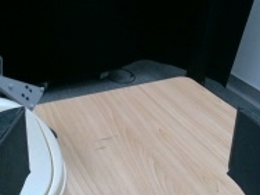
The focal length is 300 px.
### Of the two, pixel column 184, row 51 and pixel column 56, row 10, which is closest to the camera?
pixel column 56, row 10

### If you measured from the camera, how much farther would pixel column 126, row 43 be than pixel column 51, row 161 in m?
~1.41 meters

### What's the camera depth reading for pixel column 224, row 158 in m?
~0.49 meters

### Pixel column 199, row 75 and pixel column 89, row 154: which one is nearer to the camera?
pixel column 89, row 154

